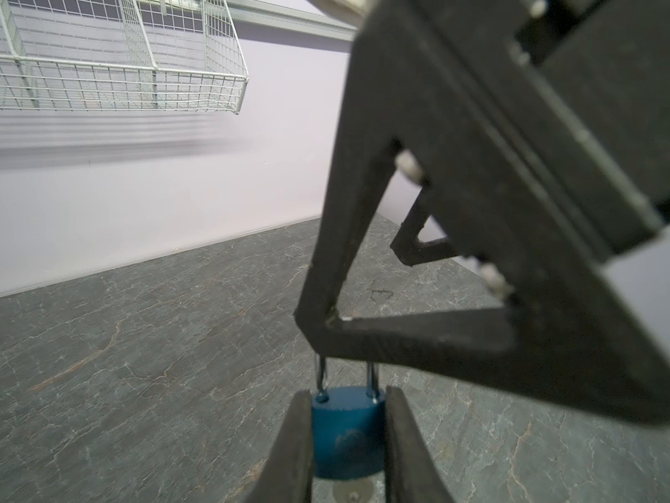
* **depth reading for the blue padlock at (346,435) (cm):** 7.8
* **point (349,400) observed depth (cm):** 8.4
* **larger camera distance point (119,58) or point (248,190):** point (248,190)
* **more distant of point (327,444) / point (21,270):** point (21,270)
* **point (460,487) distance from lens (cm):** 29.3
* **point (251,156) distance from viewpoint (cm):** 60.9
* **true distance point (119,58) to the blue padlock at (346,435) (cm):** 56.0
